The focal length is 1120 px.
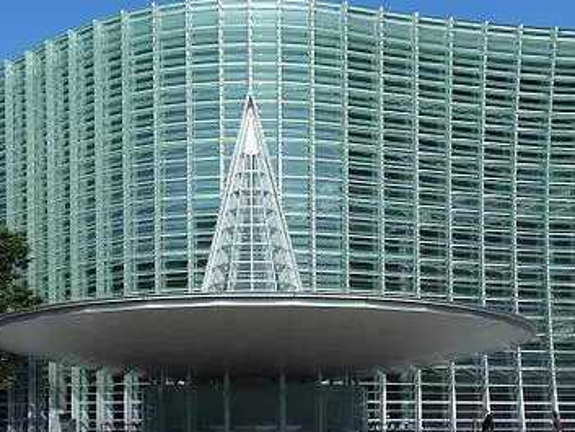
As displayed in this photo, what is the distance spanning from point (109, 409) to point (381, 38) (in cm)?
2405

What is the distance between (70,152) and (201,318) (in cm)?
3518

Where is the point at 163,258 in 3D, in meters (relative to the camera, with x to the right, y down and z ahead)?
(-6.23, 2.13, 56.37)

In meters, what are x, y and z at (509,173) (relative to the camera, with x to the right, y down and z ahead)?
(11.68, -2.24, 59.43)

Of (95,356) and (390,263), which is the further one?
(390,263)

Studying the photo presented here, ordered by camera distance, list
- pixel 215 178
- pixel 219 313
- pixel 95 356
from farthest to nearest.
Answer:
1. pixel 215 178
2. pixel 95 356
3. pixel 219 313

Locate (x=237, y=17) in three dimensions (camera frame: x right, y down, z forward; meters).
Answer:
(-2.60, -10.25, 57.59)

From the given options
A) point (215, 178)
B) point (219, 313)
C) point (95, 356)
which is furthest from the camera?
point (215, 178)

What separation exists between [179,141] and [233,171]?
5.87 m

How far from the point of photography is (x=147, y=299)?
26.9 m

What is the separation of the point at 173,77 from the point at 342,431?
85.3 feet

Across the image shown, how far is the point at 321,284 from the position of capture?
5642 cm

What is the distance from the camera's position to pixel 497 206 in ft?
195

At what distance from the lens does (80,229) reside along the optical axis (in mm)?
60169

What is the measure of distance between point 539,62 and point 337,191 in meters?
13.2

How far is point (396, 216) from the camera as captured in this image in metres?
58.5

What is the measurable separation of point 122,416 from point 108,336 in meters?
29.8

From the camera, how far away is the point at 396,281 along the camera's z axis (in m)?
58.1

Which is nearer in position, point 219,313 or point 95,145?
point 219,313

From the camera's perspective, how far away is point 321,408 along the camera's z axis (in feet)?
119

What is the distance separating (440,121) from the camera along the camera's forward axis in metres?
59.1

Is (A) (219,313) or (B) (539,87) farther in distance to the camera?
(B) (539,87)

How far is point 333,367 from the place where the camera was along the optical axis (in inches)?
1483
